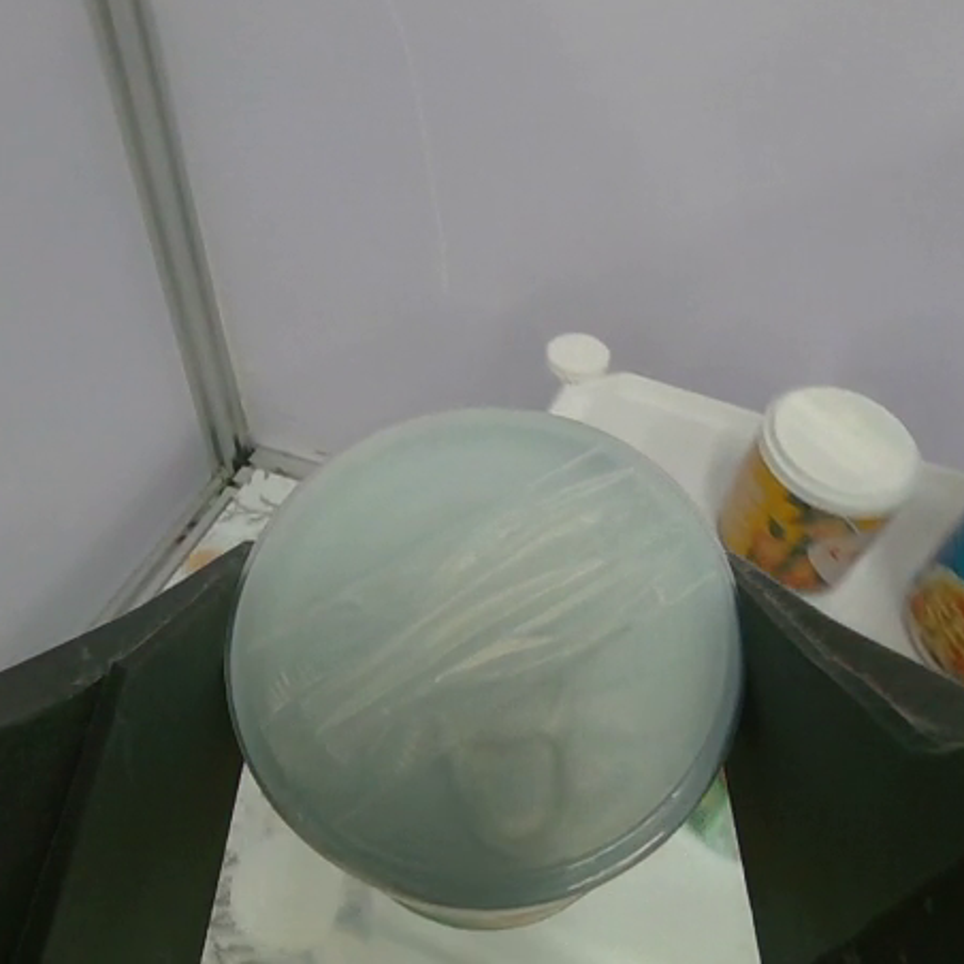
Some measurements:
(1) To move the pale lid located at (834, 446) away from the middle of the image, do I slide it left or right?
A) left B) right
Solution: B
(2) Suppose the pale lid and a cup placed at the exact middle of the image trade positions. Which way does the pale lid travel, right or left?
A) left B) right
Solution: A
